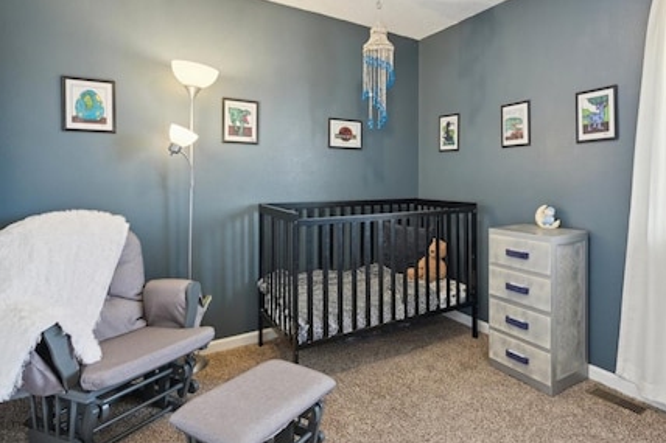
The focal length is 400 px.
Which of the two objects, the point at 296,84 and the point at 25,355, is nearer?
the point at 25,355

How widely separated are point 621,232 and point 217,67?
2889 mm

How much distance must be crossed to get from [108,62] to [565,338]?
3.27 meters

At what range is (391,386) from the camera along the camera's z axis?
97.0 inches

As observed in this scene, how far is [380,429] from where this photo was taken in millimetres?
2064

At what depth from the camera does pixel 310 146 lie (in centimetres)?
333

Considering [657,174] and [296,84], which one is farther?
[296,84]

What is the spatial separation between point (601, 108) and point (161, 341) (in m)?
2.74

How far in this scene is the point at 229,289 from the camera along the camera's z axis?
314 cm

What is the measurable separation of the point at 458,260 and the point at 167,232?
81.8 inches

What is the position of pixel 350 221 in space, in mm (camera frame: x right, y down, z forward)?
(138, -13, 2591)

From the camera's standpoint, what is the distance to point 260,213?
3.13 meters

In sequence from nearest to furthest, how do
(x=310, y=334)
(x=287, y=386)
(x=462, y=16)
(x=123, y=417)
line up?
(x=287, y=386), (x=123, y=417), (x=310, y=334), (x=462, y=16)

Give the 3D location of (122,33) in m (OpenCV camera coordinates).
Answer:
(-1.31, -1.22, 2.71)

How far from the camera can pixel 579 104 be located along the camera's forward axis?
2.29 m

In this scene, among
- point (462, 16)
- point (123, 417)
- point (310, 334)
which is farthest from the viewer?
point (462, 16)

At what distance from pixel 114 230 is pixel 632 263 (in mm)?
2815

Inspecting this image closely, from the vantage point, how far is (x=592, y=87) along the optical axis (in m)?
2.21

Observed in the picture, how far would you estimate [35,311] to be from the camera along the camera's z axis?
196 cm

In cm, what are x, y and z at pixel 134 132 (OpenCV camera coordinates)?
(-124, -60, 280)

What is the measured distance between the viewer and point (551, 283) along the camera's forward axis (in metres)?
2.19

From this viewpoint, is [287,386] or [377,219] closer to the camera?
[287,386]

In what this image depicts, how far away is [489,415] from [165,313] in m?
1.82
